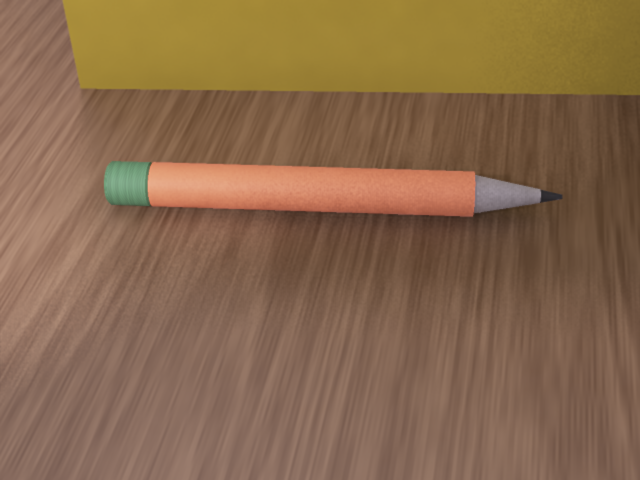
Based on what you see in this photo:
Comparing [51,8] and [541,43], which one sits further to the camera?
[51,8]

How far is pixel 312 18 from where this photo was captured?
1.203ft

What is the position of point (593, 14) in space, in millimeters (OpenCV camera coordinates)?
(96, -79, 360)

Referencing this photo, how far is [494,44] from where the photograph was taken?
37.0 centimetres

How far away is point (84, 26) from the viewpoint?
0.374 metres

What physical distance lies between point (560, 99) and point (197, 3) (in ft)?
0.448

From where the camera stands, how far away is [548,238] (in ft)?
1.051

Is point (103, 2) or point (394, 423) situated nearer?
point (394, 423)

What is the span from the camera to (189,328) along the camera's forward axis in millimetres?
294

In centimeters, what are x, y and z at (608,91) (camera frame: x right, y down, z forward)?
(10.7, -5.5, 38.0)

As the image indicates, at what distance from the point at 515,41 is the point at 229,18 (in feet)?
0.337

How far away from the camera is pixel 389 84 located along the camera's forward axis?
1.256ft

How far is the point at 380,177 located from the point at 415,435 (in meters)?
0.092

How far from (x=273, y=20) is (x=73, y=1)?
0.072m

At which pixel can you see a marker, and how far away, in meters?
[313,189], 0.323 meters

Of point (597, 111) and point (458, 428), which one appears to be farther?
point (597, 111)

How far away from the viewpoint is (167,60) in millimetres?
381

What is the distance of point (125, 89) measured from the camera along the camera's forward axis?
39.1cm
